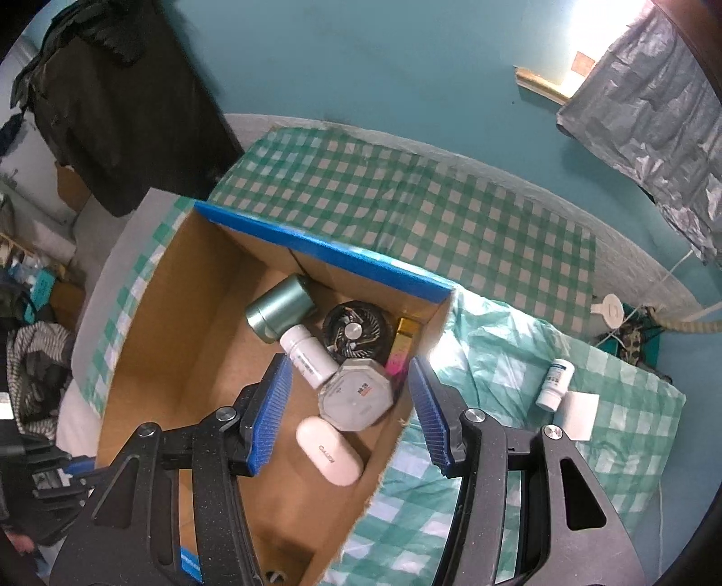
which one is more distant the spot at (515, 134) or the spot at (173, 344)
=> the spot at (515, 134)
Say whether the spot at (588, 293) is located less than 0.2 m from the camera that shot this.
=> no
Order the spot at (201, 226) and the spot at (547, 169) by distance to the camera: which is closest?
=> the spot at (201, 226)
I need to know: is the spot at (446, 201) nearer the camera than the spot at (233, 279) is?
=> no
I want to know how far the spot at (201, 226) is from the spot at (515, 134). Measure in m.
=> 0.681 m
